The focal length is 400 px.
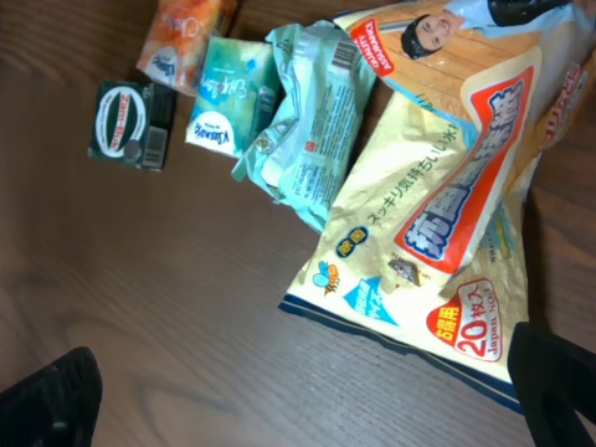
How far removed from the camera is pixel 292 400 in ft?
0.878

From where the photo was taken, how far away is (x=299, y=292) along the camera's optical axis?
0.770ft

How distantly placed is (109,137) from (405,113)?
22.7cm

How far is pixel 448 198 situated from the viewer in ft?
0.542

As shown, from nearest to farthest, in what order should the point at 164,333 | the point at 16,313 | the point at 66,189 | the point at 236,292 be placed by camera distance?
the point at 236,292, the point at 164,333, the point at 66,189, the point at 16,313

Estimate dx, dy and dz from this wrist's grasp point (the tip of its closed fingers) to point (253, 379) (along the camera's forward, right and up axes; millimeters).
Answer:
(186, -29, -75)

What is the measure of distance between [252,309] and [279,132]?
4.88 inches

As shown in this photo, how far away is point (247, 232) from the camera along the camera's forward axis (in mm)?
284

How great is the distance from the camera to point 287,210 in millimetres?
271

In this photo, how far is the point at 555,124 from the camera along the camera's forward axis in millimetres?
146

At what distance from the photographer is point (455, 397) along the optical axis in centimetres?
22.5

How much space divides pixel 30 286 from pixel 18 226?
0.210ft

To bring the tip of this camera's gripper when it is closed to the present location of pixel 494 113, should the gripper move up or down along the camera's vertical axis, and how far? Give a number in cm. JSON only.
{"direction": "up", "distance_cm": 7.8}

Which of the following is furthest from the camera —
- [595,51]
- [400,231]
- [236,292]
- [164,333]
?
[164,333]

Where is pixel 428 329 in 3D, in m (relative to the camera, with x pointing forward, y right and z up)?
(0.177, 0.057, -0.046)

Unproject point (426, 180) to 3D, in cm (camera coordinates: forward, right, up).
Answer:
(19.4, 6.2, 2.1)

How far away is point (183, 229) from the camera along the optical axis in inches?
12.21

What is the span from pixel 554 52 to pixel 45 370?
0.176 metres

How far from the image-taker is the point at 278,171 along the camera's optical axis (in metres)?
0.234

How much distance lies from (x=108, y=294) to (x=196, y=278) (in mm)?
100

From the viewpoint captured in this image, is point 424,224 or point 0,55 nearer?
point 424,224

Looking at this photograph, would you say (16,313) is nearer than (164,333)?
No

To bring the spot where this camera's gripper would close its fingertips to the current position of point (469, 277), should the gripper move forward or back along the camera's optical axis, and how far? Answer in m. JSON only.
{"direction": "forward", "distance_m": 0.076}

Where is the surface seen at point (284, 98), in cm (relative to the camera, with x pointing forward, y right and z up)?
(24.3, -0.8, 7.6)

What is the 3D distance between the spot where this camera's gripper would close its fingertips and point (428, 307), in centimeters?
9.4

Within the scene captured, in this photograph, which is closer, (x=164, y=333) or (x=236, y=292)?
(x=236, y=292)

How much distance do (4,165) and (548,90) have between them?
48.8 cm
